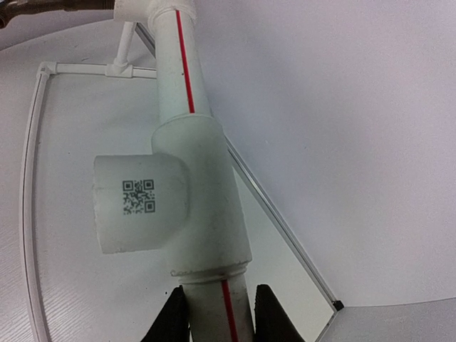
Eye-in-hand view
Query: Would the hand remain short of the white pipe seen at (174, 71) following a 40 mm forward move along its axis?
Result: yes
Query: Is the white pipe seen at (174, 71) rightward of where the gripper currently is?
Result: no
